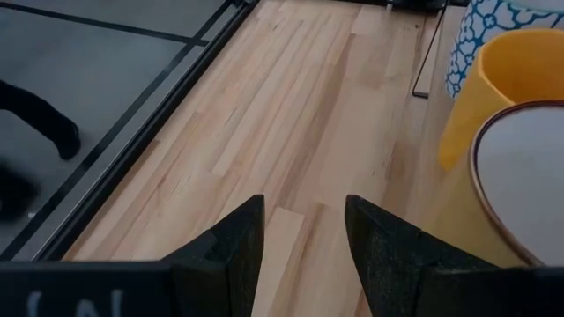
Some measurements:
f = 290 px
lateral/vertical alignment correction for the yellow mug seen at (515,73)
Round it. Say it as you would aloud. -> right by sixteen centimetres / up by five centimetres
Forward distance along the approach axis, fingertips to the yellow mug seen at (515,73)? Round it. Say it as you would aloud. -> twelve centimetres
